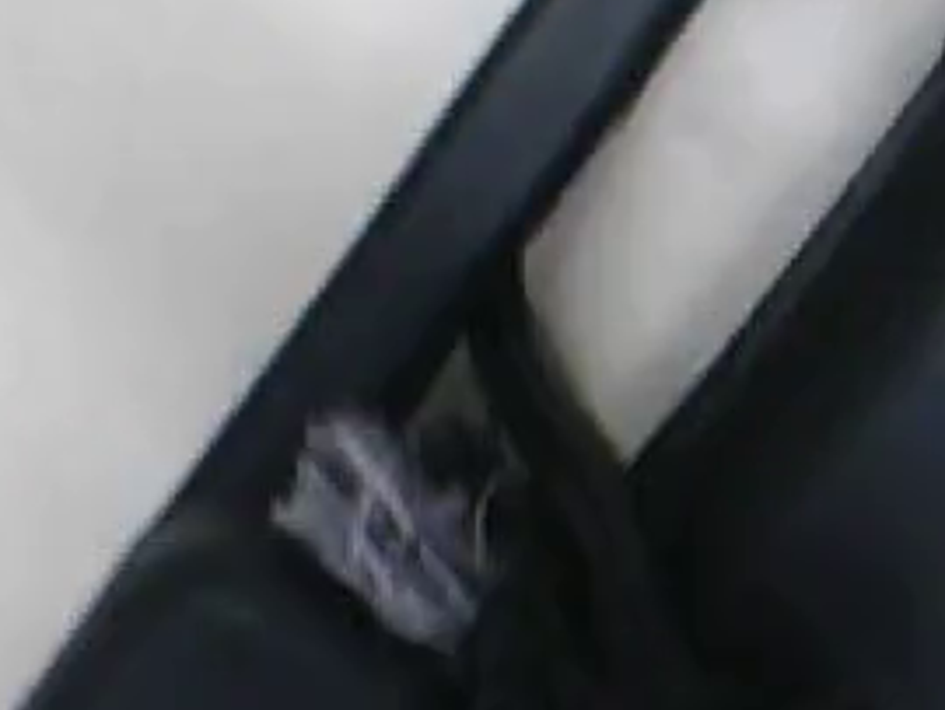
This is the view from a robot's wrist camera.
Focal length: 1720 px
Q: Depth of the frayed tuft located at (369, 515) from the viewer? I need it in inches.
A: ~6.3 inches
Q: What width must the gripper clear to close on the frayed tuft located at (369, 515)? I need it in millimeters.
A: ~13 millimeters
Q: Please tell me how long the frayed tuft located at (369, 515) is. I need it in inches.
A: ~0.9 inches
